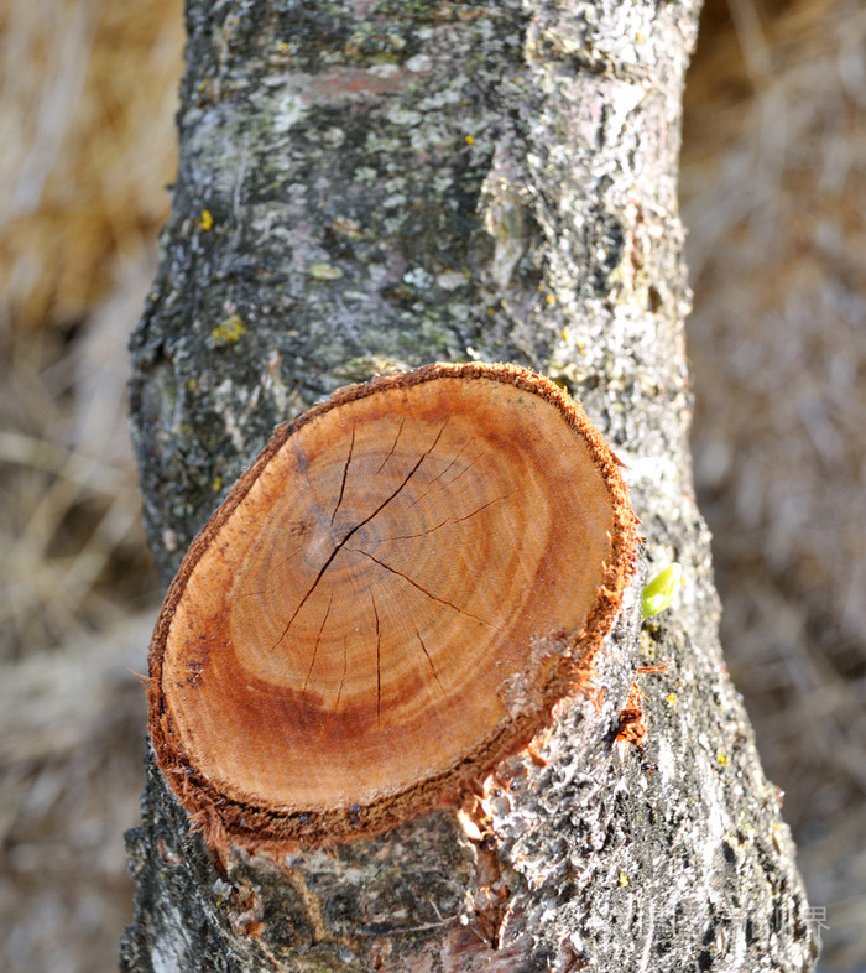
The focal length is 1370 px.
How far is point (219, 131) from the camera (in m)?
0.345
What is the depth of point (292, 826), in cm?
23.8
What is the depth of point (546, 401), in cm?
25.4
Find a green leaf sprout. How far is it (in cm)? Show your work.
Position in the image: (662, 589)
Edges: (643, 617), (679, 565)
Apparent size = √((679 - 643)² + (617 - 565)²) = 63 px
Real size ≈ 1.3 cm
Depth = focal length · real size / apparent size = 1370 · 1.3 / 63 = 28.3 cm
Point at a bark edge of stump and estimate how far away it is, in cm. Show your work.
Position in the image: (329, 537)
Edges: (188, 812), (582, 411)
Apparent size = √((582 - 188)² + (812 - 411)²) = 562 px
Real size ≈ 10.1 cm
Depth = focal length · real size / apparent size = 1370 · 10.1 / 562 = 24.6 cm
